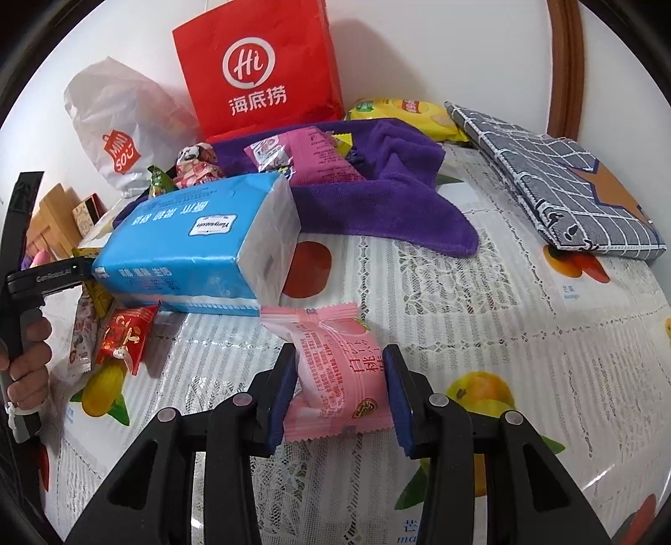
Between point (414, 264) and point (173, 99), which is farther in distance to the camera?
point (173, 99)

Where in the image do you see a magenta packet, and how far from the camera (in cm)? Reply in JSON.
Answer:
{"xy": [310, 154], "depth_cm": 17.8}

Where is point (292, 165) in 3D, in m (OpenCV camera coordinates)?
(-0.038, -0.093, 0.183)

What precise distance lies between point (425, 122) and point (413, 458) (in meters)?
0.385

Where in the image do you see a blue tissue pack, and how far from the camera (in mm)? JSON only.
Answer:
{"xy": [201, 243], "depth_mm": 116}

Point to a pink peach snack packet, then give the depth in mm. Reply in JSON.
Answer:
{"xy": [335, 372], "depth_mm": 97}

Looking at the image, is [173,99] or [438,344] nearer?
[438,344]

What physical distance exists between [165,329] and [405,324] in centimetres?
16.2

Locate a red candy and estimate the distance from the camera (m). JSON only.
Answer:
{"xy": [125, 335], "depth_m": 0.125}

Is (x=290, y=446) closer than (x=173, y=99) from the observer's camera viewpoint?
Yes

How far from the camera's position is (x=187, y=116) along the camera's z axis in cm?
33.1

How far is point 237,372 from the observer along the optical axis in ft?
0.424

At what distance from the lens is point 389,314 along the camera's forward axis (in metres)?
0.144

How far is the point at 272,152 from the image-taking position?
18.5 centimetres

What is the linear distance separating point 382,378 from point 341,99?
426 mm

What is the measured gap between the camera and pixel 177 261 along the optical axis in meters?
0.114

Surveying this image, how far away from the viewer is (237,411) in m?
0.068

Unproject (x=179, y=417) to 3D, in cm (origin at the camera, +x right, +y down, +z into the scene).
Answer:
(-5.2, 4.2, 6.3)

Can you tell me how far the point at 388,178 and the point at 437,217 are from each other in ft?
0.144

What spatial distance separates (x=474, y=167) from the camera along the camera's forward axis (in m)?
0.259

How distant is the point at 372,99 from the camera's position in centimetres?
34.0
